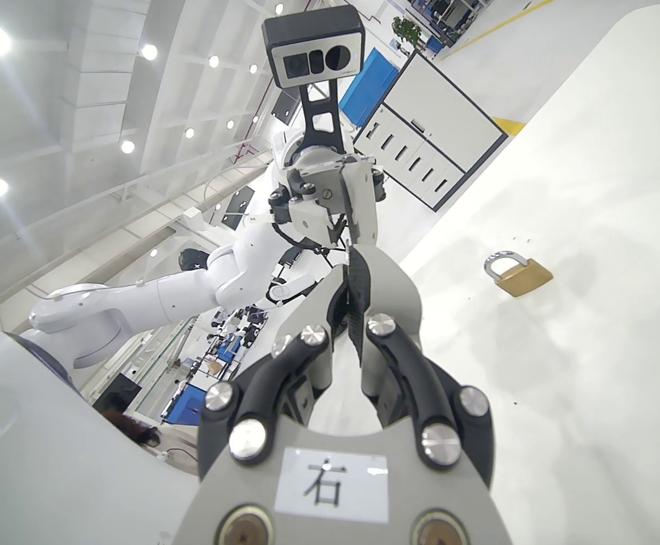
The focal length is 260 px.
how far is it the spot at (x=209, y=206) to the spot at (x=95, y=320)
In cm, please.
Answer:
640.8 cm
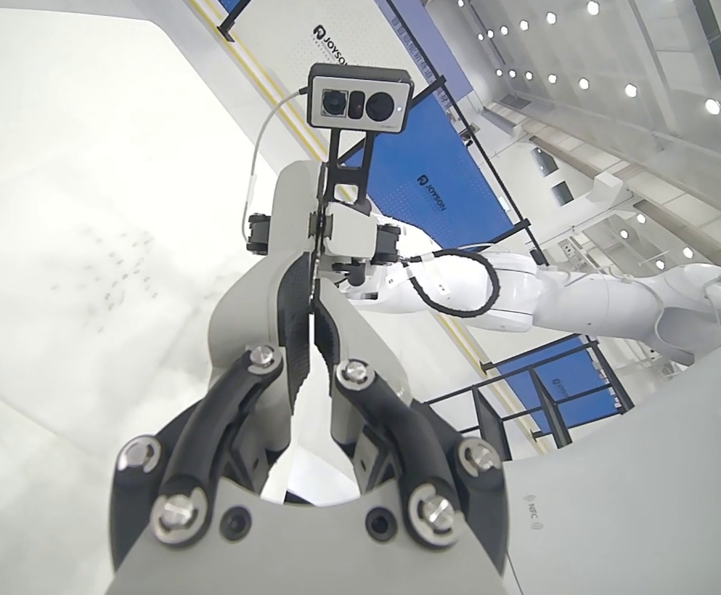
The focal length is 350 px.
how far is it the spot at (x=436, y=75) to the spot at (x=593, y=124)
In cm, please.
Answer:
560.6 cm
